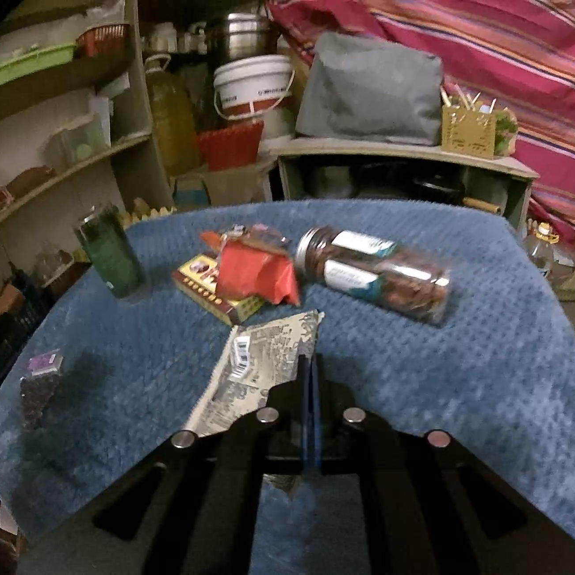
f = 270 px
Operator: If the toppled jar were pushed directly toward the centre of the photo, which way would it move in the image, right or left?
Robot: left
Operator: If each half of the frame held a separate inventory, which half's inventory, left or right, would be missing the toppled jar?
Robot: left
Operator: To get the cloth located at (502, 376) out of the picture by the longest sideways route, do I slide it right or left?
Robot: left
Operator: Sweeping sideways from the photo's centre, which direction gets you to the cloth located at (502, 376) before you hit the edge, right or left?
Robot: right
